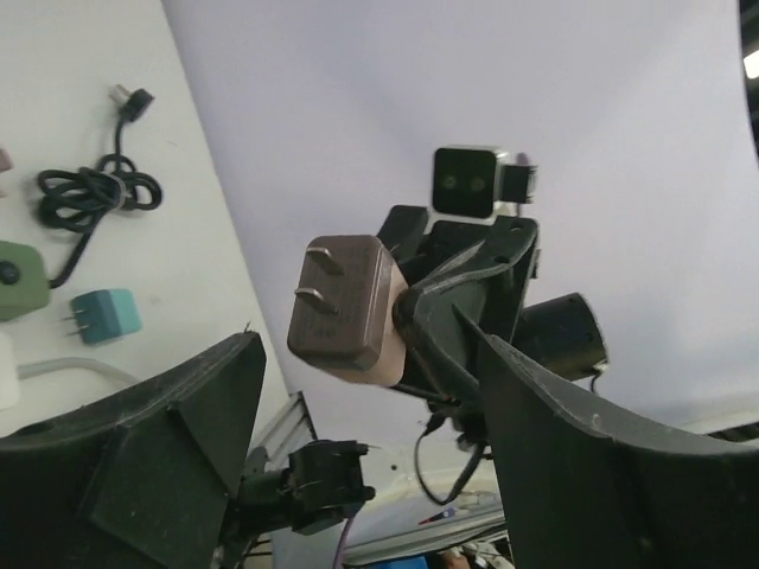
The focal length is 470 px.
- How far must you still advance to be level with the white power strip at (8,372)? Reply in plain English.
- The axial distance from the jaws to the white power strip at (8,372) is 1.9 inches.
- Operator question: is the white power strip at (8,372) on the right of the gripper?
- no
